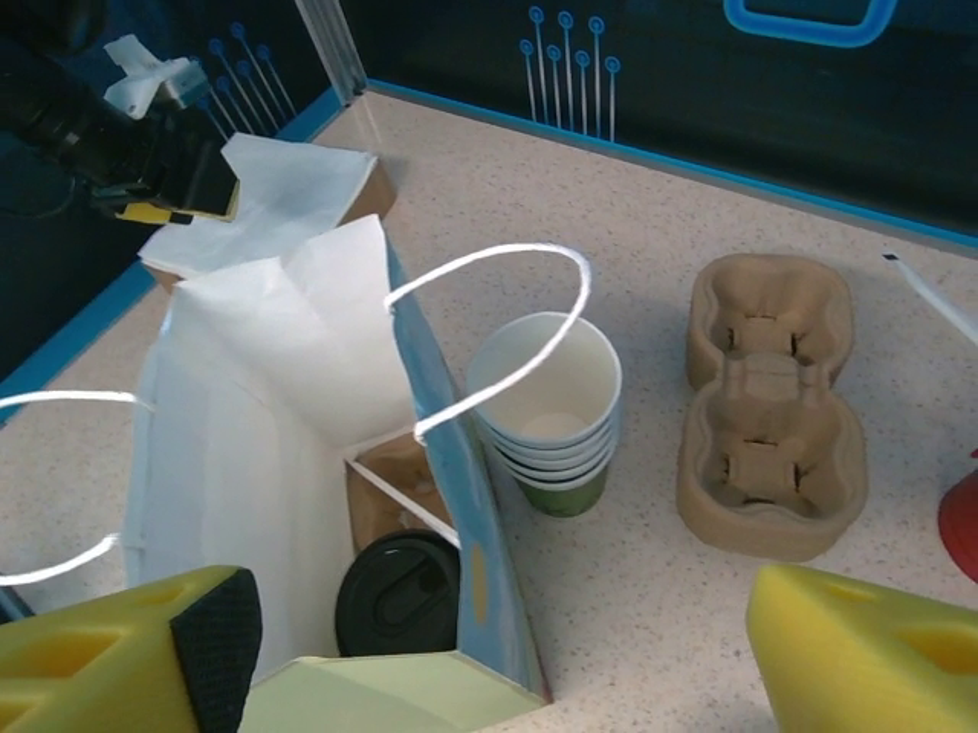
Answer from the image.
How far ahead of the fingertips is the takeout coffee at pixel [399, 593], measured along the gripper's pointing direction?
Estimated 0.17 m.

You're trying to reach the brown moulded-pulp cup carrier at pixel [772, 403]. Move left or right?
Right!

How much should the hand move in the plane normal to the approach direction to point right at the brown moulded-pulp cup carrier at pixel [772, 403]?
Shift 0.18 m to the right and 0.12 m down.

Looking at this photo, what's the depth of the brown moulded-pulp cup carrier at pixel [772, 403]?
I'd say 0.39 m.

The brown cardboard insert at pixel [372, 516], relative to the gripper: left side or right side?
Should be left.

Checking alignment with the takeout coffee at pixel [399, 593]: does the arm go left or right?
The answer is left.

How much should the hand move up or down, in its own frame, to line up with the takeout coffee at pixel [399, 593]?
The up/down move of the end effector in its own frame that lines it up with the takeout coffee at pixel [399, 593] is 0.18 m down.

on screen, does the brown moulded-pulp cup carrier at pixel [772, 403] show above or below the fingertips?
The brown moulded-pulp cup carrier at pixel [772, 403] appears above the fingertips in the picture.

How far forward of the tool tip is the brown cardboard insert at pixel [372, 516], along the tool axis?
0.29 m in the pointing direction.

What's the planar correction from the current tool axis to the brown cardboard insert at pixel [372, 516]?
To line the gripper up with the brown cardboard insert at pixel [372, 516] in its own frame, it should move 0.09 m to the left and 0.23 m down.

